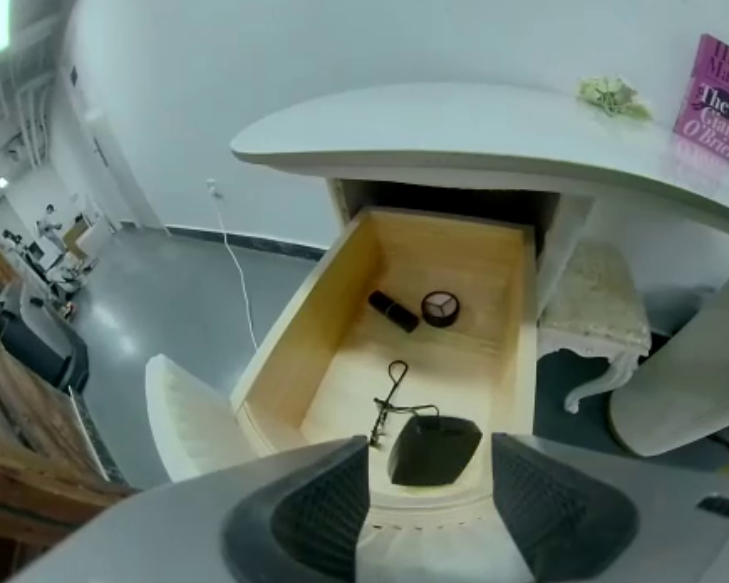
1. Nearer to camera: the spot at pixel (367, 235), or the drawer at (287, 361)?
the drawer at (287, 361)
2. For my depth test, please say which of the spot at pixel (573, 412) and the spot at pixel (517, 439) is the farther object.
the spot at pixel (573, 412)
3. What's the depth to the spot at pixel (381, 225)?
approx. 13.5 inches
4. Depth reading at the spot at pixel (629, 223)?
approx. 17.2 inches
5. Quick one: depth of the spot at pixel (201, 406)?
approx. 5.7 inches
6. What is the direct line distance between the drawer at (287, 361) and the spot at pixel (573, 412)?
approx. 33.5 inches
